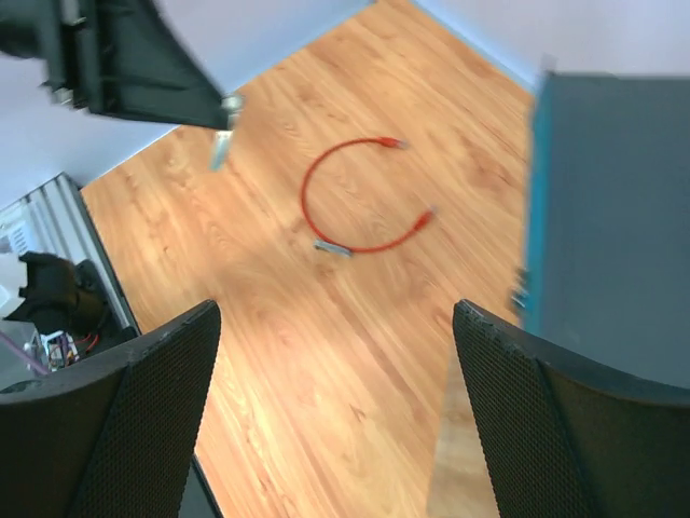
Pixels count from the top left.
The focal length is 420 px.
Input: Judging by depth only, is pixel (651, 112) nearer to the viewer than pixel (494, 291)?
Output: yes
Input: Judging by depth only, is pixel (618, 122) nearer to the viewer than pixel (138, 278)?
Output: yes
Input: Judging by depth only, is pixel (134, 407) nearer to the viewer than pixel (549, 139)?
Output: yes
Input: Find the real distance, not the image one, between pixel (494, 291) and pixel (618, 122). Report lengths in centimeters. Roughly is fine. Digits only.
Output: 31
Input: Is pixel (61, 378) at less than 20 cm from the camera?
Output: yes
